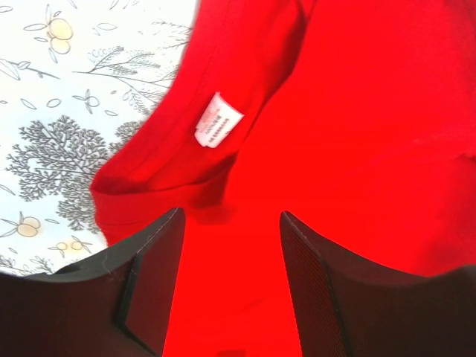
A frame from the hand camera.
In the real world, how wide is the small white label?
Answer: For the small white label, the width is 0.018m.
Find the distance between the small white label and the camera.
Answer: Seen from the camera, the small white label lies at a depth of 0.159m.
Whats the length of the small white label
Answer: The maximum extent of the small white label is roughly 0.027m.
